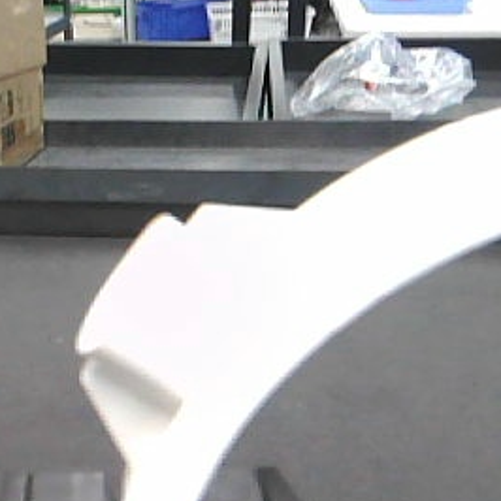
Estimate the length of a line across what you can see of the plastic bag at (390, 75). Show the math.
Physical size ≈ 26.4 cm
Edge pixels: (312, 74), (472, 77)
Size in pixels = √((472 - 312)² + (77 - 74)²) = 160 px
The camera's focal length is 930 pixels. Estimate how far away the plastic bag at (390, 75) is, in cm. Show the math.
Depth = focal length × physical size / size in pixels = 930 × 26.4 / 160 = 153.4 cm
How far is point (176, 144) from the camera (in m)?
1.303
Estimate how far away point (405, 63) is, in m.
1.598
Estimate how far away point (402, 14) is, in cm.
205.9
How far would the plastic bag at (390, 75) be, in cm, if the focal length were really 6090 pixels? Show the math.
Depth = focal length × physical size / size in pixels = 6090 × 26.4 / 160 = 1004.9 cm
